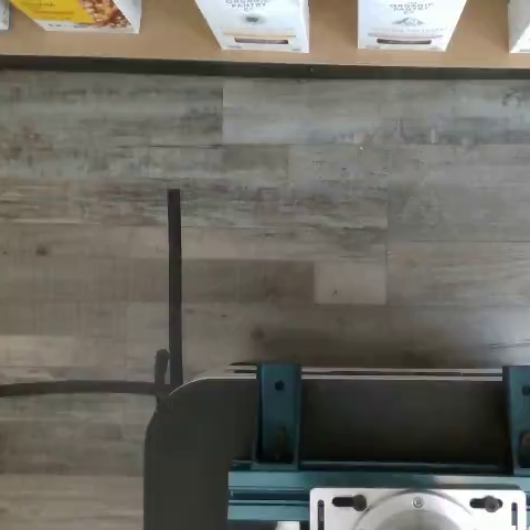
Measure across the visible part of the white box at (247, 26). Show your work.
True span ≈ 12.2 cm
Endpoints: (210, 26), (308, 26)
Apparent span = 308 - 210 = 98 px
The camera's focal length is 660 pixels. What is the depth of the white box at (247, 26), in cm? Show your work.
Distance = focal length · true span / apparent span = 660 · 12.2 / 98 = 82.2 cm
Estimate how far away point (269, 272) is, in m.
0.99
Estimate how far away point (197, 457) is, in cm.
65.9
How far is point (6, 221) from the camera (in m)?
1.00
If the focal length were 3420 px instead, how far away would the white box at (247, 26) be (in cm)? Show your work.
Distance = focal length · true span / apparent span = 3420 · 12.2 / 98 = 425.8 cm
